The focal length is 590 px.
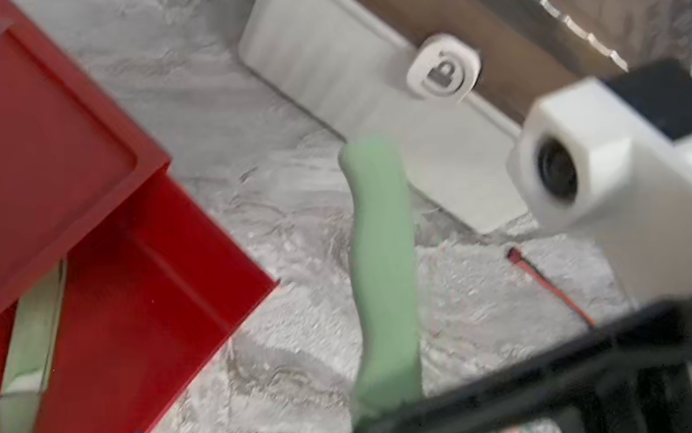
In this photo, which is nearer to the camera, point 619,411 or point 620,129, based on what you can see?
point 619,411

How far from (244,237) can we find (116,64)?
0.18 meters

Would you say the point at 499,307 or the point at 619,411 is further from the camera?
the point at 499,307

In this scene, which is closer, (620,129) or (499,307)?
(620,129)

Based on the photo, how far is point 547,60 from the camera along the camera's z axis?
495 millimetres

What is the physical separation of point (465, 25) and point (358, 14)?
0.08 metres

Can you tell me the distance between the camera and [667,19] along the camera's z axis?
0.54 meters

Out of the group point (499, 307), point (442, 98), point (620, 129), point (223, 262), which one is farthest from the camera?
point (499, 307)

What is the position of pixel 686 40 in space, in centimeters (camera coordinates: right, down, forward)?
(25.8, -12.2, 53.6)

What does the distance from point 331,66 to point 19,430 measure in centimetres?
40.3

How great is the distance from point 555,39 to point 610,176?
1.037ft

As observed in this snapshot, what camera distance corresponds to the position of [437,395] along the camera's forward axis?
0.15 m

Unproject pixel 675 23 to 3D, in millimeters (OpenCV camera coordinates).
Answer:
(253, -137, 542)

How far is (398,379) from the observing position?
0.16m

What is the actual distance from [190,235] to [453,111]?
1.058 ft

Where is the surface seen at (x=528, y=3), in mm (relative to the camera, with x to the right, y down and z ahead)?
(124, -139, 477)

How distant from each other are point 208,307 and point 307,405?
0.20 m

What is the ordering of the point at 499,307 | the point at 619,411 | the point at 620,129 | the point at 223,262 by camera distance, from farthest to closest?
the point at 499,307, the point at 223,262, the point at 620,129, the point at 619,411

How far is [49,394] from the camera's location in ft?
0.78

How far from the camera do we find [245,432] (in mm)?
429

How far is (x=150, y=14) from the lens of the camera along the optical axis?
0.56 meters

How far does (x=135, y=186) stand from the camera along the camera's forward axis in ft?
0.74

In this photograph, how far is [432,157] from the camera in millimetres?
583
